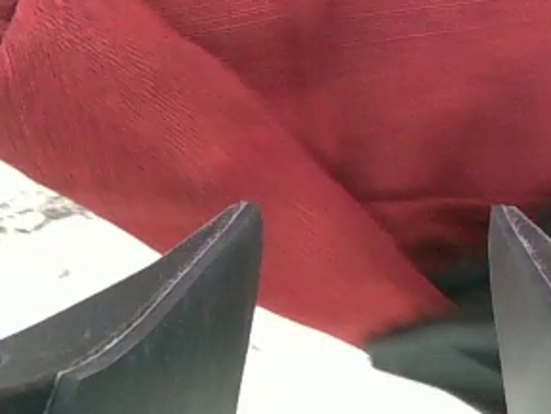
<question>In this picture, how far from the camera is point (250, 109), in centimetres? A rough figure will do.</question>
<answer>21 cm</answer>
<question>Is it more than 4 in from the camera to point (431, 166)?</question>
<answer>yep</answer>
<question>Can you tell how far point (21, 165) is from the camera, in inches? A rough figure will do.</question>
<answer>8 in</answer>
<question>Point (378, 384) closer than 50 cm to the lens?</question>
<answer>yep</answer>
